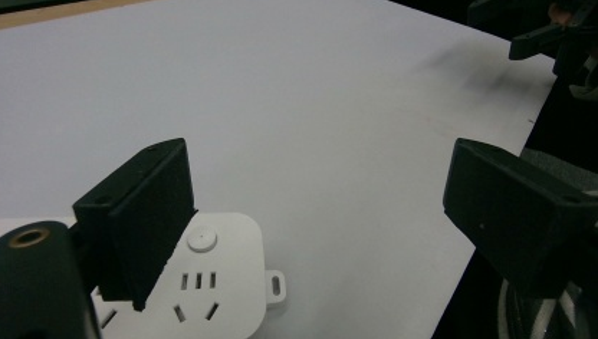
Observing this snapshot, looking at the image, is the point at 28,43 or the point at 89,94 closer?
the point at 89,94

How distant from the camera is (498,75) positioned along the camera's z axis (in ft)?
1.370

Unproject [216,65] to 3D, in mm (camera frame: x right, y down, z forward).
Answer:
(-96, -121, 359)

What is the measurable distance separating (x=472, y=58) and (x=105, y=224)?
0.516 m

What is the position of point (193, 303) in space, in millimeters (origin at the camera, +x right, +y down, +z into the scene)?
(-47, 60, 138)

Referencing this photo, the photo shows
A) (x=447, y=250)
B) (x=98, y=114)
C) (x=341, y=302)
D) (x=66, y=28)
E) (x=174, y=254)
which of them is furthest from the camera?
(x=66, y=28)

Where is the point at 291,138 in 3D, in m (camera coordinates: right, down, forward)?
(-0.007, -0.027, 0.277)

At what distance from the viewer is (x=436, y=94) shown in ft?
1.190

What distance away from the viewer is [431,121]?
0.320 m

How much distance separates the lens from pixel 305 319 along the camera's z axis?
0.552 ft

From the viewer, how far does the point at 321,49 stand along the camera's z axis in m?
0.419

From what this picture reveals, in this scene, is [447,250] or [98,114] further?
[98,114]

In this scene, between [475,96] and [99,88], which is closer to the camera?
[99,88]

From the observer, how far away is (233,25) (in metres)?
0.455

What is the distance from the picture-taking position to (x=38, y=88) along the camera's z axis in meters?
0.289

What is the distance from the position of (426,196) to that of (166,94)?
0.258 metres

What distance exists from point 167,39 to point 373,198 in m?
0.335

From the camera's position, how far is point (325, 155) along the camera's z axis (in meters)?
0.265

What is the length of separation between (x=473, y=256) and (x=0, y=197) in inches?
12.43

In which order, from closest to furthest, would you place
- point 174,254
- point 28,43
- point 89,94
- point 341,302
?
point 174,254
point 341,302
point 89,94
point 28,43

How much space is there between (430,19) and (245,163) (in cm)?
49.8

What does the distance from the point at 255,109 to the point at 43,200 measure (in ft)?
0.585

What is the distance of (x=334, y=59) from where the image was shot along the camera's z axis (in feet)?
1.316
